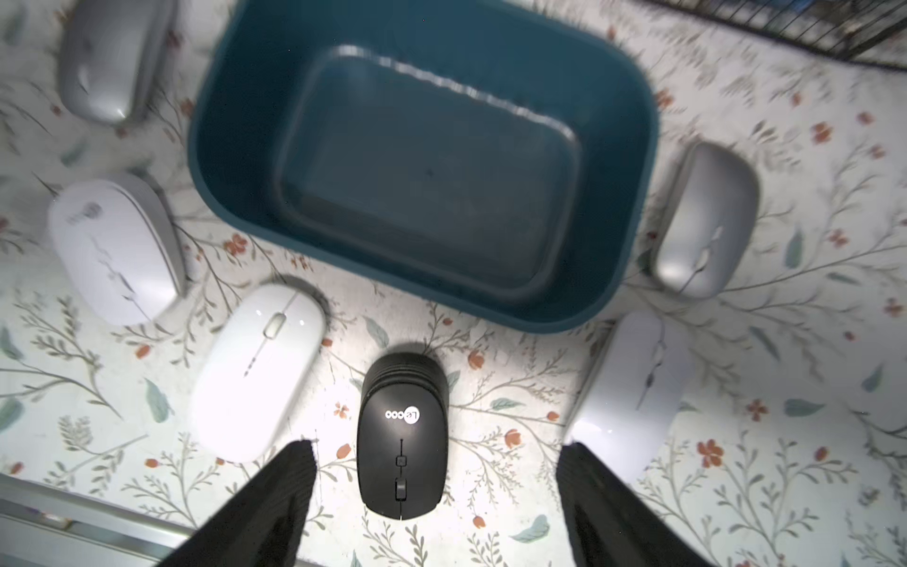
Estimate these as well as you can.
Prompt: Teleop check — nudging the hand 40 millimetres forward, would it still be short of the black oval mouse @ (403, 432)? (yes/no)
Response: Yes.

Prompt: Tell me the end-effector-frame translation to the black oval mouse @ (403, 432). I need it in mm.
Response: Left by 22 millimetres, down by 68 millimetres and forward by 64 millimetres.

